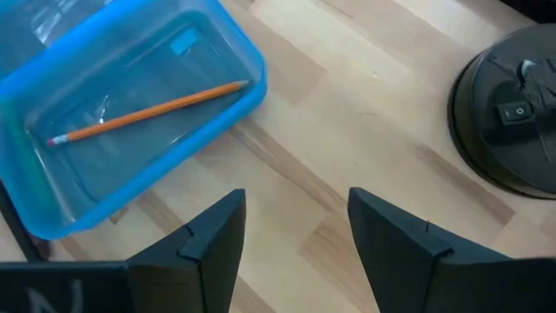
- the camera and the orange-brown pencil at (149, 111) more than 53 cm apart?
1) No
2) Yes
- 1) No
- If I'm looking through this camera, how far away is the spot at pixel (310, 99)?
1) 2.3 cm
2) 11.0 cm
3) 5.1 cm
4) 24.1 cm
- 4) 24.1 cm
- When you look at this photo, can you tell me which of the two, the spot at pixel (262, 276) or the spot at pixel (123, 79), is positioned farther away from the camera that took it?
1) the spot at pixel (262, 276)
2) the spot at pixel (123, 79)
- 2) the spot at pixel (123, 79)
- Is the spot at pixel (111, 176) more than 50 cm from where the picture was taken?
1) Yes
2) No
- 2) No
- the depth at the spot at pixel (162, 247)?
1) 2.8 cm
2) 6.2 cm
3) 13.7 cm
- 2) 6.2 cm
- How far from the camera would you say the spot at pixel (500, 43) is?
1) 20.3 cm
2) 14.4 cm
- 1) 20.3 cm
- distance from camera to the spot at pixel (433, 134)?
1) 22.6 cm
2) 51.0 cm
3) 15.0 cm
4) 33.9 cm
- 1) 22.6 cm
